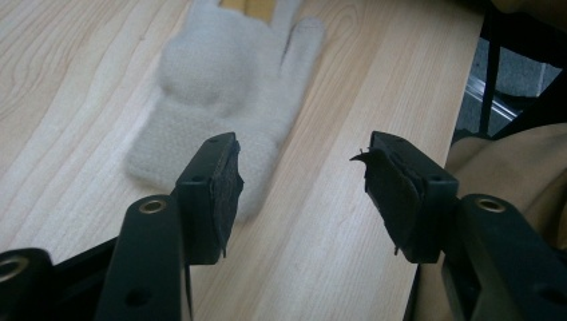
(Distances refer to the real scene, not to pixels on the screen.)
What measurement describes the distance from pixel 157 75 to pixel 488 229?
0.19 metres

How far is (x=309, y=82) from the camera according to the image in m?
0.21

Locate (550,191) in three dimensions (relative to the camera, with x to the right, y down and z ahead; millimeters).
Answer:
(190, 23, 204)

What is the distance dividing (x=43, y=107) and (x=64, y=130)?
0.064 ft

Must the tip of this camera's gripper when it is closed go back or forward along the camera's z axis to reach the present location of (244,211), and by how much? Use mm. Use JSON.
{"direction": "forward", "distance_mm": 58}

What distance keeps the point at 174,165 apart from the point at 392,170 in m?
0.12

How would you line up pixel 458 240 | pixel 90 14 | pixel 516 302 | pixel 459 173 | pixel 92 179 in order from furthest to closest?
pixel 459 173, pixel 90 14, pixel 92 179, pixel 458 240, pixel 516 302

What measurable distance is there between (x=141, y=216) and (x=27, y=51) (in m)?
0.18

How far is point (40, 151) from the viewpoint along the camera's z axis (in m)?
0.16

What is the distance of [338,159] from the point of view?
197mm

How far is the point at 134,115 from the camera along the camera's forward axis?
0.18m

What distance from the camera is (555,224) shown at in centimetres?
19.8

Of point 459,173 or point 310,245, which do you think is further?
point 459,173

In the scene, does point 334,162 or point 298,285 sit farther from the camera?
point 334,162

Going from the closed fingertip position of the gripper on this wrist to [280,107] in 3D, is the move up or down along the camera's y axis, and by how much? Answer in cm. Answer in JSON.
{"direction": "up", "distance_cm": 4.1}

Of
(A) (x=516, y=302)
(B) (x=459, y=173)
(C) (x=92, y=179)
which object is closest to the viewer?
(A) (x=516, y=302)

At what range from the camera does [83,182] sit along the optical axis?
0.16 meters

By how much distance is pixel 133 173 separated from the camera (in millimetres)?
164

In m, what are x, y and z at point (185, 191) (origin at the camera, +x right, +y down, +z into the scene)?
(-0.025, 0.008, 0.076)

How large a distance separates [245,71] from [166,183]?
8.9cm

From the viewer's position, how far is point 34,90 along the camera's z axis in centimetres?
17.0

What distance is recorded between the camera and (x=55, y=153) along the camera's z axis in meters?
0.16

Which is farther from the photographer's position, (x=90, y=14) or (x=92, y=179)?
(x=90, y=14)

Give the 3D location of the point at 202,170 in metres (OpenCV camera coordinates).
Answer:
(-0.023, 0.003, 0.082)

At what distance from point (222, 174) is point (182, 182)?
0.01 m

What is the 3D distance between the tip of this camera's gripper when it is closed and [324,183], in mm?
78

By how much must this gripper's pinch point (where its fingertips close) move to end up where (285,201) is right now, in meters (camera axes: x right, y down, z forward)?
(-0.009, 0.019, 0.066)
